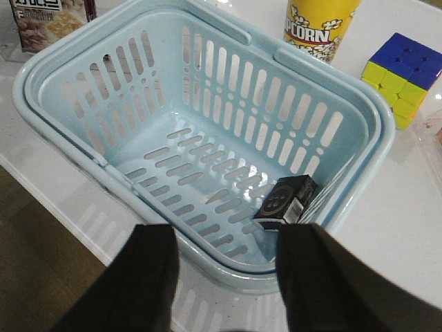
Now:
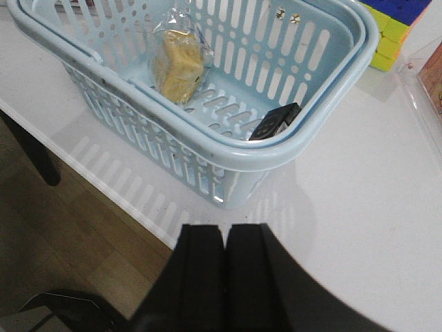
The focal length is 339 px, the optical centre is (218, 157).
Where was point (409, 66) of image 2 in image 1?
[428, 126]
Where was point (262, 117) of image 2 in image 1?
[273, 183]
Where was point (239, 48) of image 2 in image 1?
[249, 116]
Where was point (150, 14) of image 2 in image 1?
[160, 79]
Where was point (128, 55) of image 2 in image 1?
[137, 119]
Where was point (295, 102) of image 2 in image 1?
[307, 174]
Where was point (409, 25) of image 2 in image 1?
[426, 89]
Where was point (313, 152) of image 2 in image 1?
hidden
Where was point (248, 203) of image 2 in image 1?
hidden
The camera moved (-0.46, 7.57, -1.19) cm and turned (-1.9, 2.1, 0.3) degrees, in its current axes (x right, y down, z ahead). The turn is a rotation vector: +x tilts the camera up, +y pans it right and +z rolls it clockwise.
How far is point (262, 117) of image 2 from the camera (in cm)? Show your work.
In image 1: (273, 183)
Lens distortion: small
Without the rotation = (273, 183) rotated by (1.9, -2.1, -0.3) degrees = (260, 171)
Parallax in y = 171 - 117 = 54 px
Pixels from centre = 171 - 157 = 14 px
Depth = (focal length * move down - pixels from centre * move ahead) / parallax = (339 * 7.57 - 14 * (-1.19)) / 54 = (2566.23 - (-16.66)) / 54 = 2582.89 / 54 = 47.8 cm
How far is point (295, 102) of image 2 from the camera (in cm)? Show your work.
In image 1: (307, 174)
Lens distortion: small
Without the rotation = (307, 174) rotated by (1.9, -2.1, -0.3) degrees = (294, 162)
Parallax in y = 162 - 102 = 60 px
Pixels from centre = 162 - 157 = 5 px
Depth = (focal length * move down - pixels from centre * move ahead) / parallax = (339 * 7.57 - 5 * (-1.19)) / 60 = (2566.23 - (-5.95)) / 60 = 2572.18 / 60 = 42.9 cm
